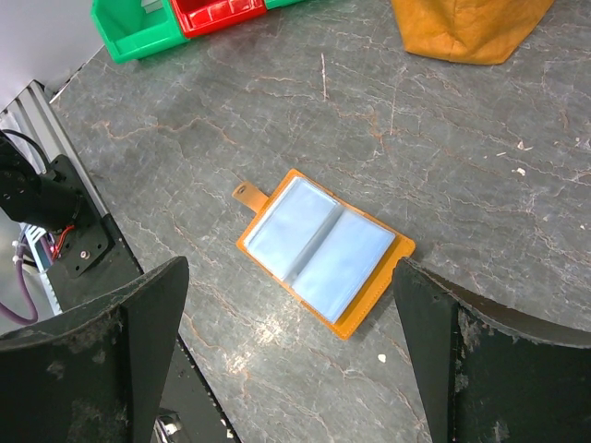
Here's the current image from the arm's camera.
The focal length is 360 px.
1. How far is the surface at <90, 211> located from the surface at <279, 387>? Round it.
34 centimeters.
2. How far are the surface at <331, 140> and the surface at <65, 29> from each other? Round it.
54 centimeters.
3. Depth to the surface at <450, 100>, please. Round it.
36 centimeters.
